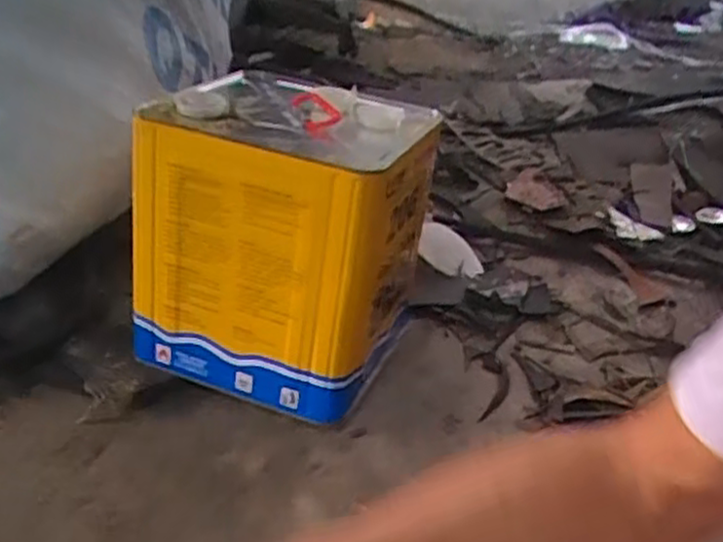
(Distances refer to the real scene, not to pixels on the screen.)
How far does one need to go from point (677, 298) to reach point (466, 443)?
40.0 cm

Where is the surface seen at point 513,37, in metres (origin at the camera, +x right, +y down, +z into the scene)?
(0.365, -0.559, 1.785)

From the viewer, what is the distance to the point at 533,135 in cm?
135.9

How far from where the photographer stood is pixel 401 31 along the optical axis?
1735 mm

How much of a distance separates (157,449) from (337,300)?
21.5 cm

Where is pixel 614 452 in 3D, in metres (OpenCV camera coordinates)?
(0.124, 0.089, 0.364)

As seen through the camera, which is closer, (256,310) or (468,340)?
(256,310)

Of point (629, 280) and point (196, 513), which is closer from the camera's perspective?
point (196, 513)

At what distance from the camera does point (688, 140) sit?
129.2 cm

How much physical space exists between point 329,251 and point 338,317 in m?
0.066

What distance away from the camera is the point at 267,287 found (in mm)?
656

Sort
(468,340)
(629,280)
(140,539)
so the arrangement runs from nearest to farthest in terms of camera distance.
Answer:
(140,539), (468,340), (629,280)

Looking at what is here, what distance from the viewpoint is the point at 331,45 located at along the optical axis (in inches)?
65.04

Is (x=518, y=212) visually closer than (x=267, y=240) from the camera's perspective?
No

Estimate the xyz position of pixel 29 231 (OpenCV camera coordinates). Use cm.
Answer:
(-33.2, -4.0, 74.6)

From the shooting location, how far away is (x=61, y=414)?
0.705 meters

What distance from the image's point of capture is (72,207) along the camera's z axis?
0.798 meters

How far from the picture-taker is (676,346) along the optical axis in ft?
2.862

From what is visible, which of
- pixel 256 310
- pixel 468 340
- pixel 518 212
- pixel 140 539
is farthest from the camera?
pixel 518 212

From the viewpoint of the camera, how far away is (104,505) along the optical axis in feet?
2.005

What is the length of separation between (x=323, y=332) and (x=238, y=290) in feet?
0.287

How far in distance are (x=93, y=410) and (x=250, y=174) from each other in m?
0.282

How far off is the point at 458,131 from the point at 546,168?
0.580ft
